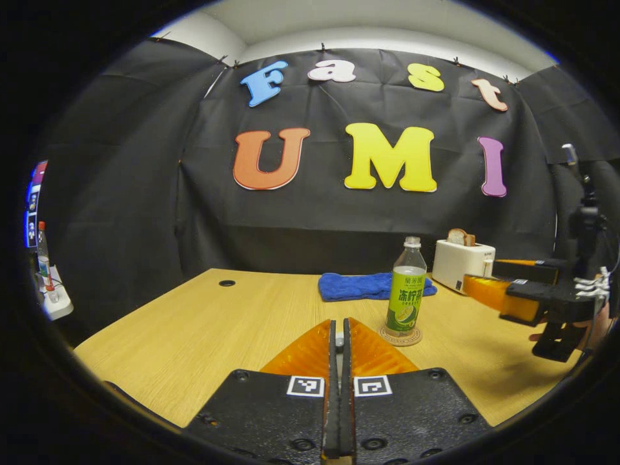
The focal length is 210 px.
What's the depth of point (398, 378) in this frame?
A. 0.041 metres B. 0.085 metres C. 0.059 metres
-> C.
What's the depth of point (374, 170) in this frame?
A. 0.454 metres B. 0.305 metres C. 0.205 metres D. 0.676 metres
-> D.
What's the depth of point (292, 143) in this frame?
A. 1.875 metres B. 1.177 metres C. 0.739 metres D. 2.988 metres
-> C.
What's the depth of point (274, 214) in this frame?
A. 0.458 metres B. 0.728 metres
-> B.
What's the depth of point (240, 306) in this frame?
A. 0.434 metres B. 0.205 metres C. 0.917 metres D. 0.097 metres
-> A.
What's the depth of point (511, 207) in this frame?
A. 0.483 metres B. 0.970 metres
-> A.
